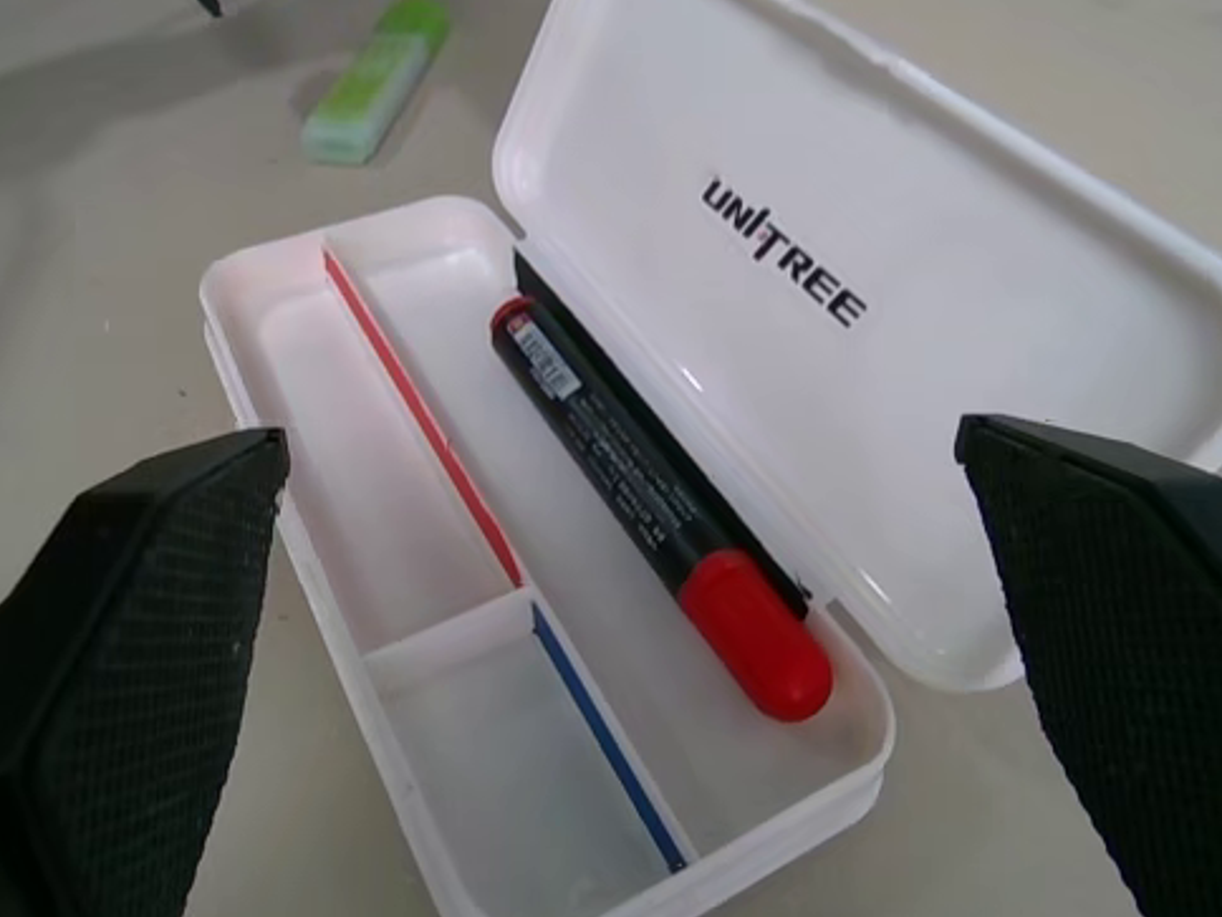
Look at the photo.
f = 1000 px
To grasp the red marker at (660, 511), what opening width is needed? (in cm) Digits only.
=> 1.6
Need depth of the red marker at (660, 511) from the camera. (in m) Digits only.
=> 0.217
